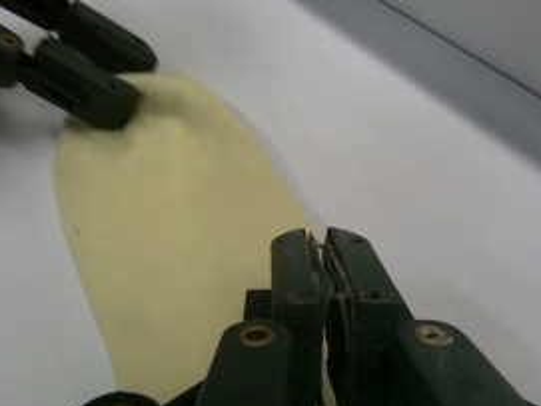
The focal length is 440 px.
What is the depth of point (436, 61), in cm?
18.8
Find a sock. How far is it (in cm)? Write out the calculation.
Pixel: (164, 219)
Edges: (84, 288), (262, 156)
Size in pixels = √((262 − 84)² + (288 − 156)²) = 222 px
Actual size ≈ 8.2 cm
Depth = focal length × actual size ÷ size in pixels = 440 × 8.2 ÷ 222 = 16.3 cm
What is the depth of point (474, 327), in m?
0.134
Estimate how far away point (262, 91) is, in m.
0.192
